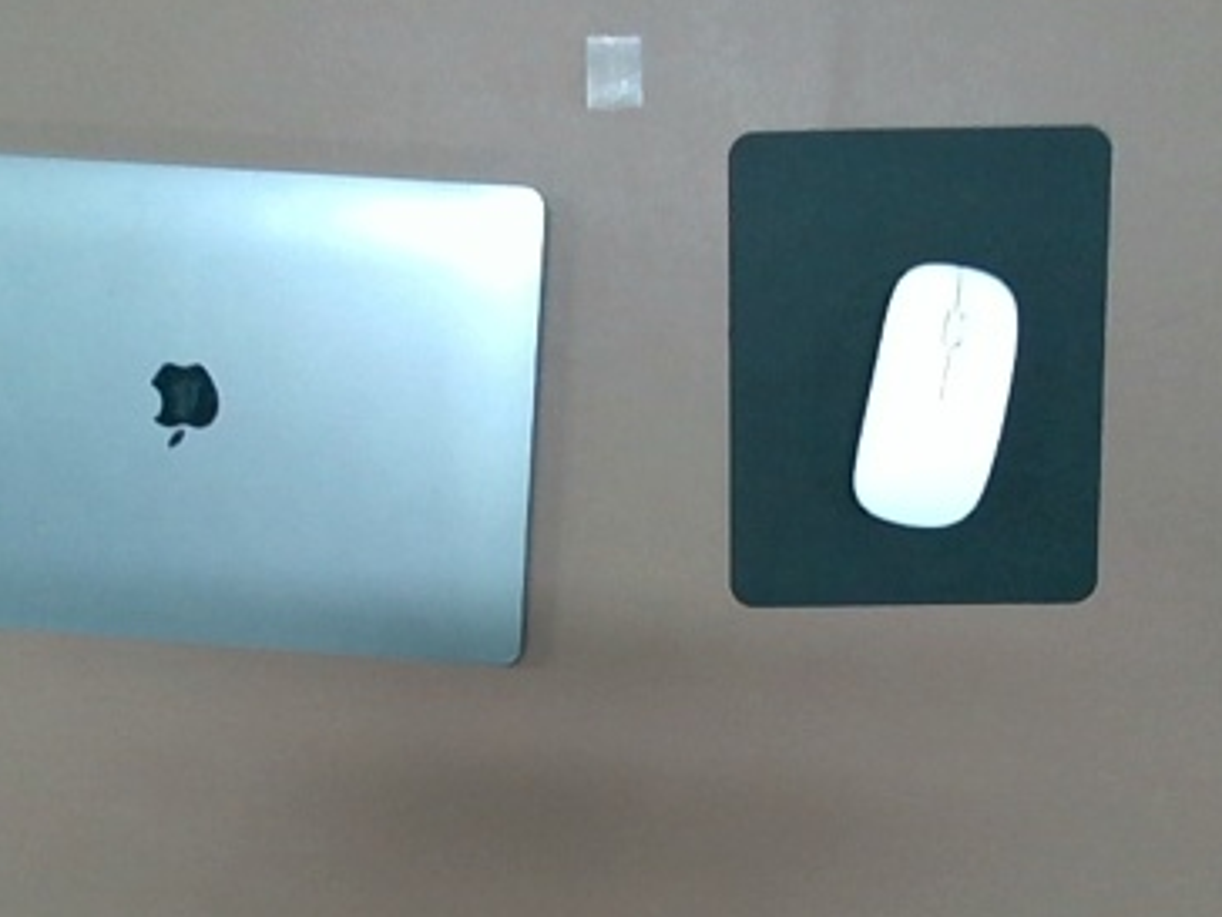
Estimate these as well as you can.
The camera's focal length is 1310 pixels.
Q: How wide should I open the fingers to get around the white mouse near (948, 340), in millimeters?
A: Around 60 millimeters
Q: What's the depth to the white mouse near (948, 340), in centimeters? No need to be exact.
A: Around 56 centimeters
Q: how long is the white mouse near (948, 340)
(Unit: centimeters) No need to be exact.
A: Around 11 centimeters
